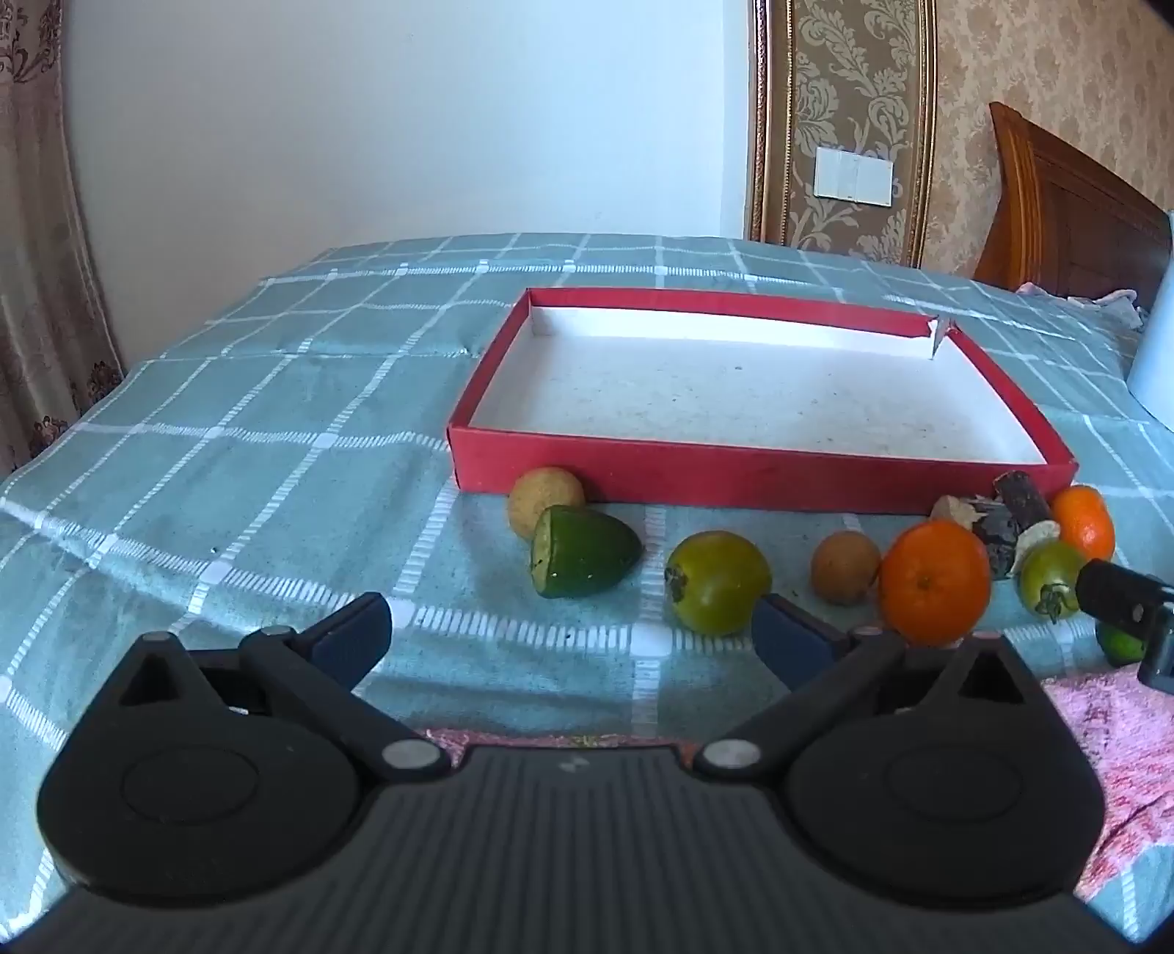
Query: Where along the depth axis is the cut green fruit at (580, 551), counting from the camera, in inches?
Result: Somewhere near 6.9 in.
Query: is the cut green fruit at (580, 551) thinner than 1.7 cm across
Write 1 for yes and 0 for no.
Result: 0
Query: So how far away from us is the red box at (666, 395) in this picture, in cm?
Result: Maybe 29.8 cm.
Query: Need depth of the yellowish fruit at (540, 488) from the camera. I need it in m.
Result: Estimated at 0.201 m.
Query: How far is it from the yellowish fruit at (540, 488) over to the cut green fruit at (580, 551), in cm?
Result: Just about 3.5 cm.
